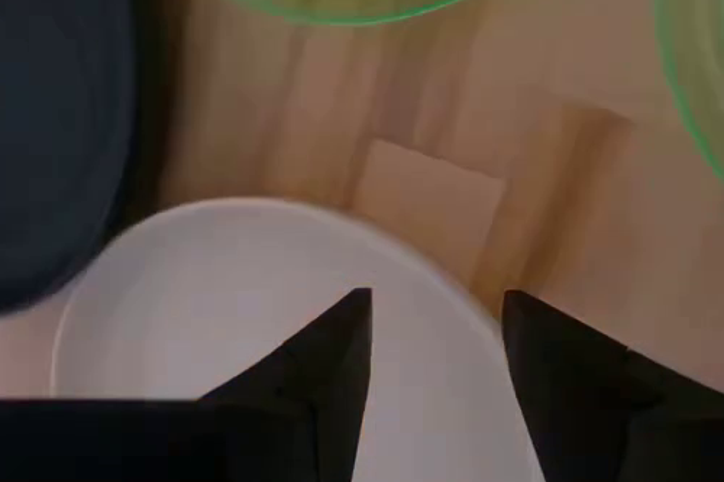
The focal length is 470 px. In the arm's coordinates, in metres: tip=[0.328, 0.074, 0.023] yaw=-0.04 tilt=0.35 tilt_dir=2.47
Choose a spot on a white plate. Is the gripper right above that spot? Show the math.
White plate: pixel (226, 317)
Going straight down, the gripper lands at: (469, 281)
Gap right in the picture ~ -0.086 m
Gap up in the picture ~ -0.018 m
Picture right, in the arm's axes = (cos(yaw), sin(yaw)) = (cos(-0.04), sin(-0.04)) = (0.999, -0.040)
Picture up, in the arm's axes = (-sin(yaw), cos(yaw)) = (0.040, 0.999)
Move = gap right * picture right + gap up * picture up = -0.086 * (0.999, -0.040) + (-0.018) * (0.040, 0.999) = (-0.087, -0.015) m
Target = tip + move = (0.328, 0.074) + (-0.087, -0.015) = (0.241, 0.059) m
Length of the move = sqrt((-0.087)**2 + (-0.015)**2) = 0.088 m
Lined up (within 0.02 m)? 0.088 >= 0.02, so no
